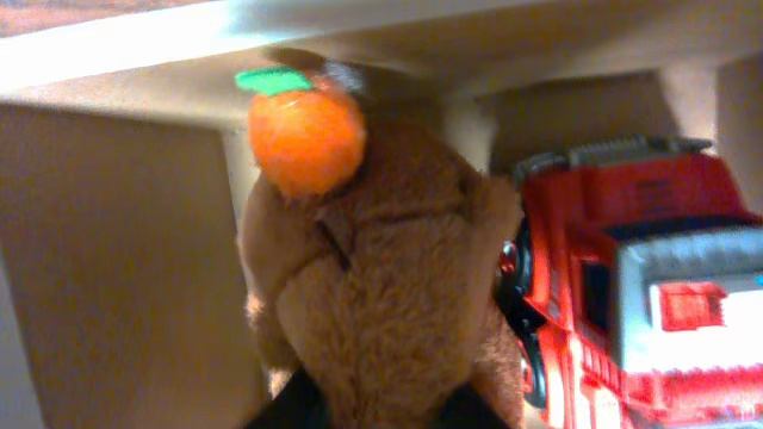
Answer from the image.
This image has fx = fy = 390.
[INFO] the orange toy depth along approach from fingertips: 8 mm
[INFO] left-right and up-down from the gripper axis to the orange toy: 15 mm left, then 56 mm up
